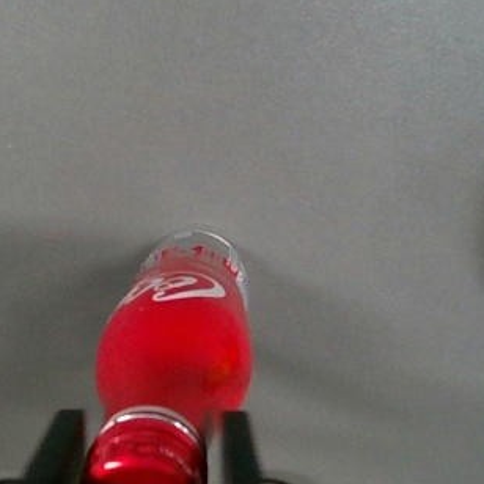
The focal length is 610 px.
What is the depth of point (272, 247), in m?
0.298
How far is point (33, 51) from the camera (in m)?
0.287
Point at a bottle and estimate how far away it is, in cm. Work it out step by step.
Location: (172, 370)
Endpoints: (97, 386), (239, 406)
Span in pixels = sqrt((239 - 97)^2 + (406 - 386)^2) = 143 px
Actual span: about 4.3 cm
Distance from the camera = focal length * actual span / span in pixels = 610 * 4.3 / 143 = 18.3 cm
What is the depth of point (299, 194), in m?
0.291
